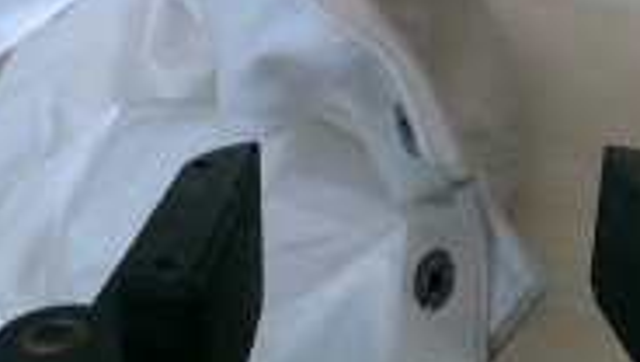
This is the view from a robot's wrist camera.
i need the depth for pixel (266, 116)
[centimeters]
The camera is 14.1 cm from pixel (266, 116).
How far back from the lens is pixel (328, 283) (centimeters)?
I'd estimate 13.5 cm.
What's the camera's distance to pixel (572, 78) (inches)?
Maybe 7.8 in.
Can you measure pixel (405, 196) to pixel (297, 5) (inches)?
About 1.4 in apart.
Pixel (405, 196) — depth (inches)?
5.1 in, roughly.
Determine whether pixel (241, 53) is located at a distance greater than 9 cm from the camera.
yes
